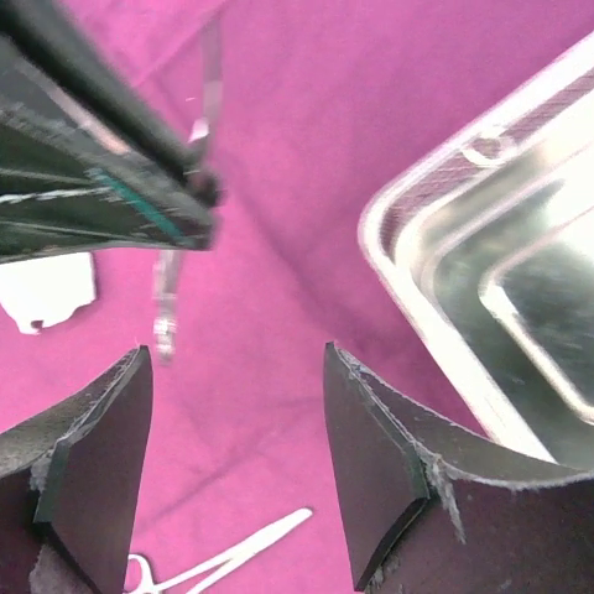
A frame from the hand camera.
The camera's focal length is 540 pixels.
fingertips to the shiny two-compartment steel tray near 567,240 under 50 cm?
A. Yes
B. No
A. Yes
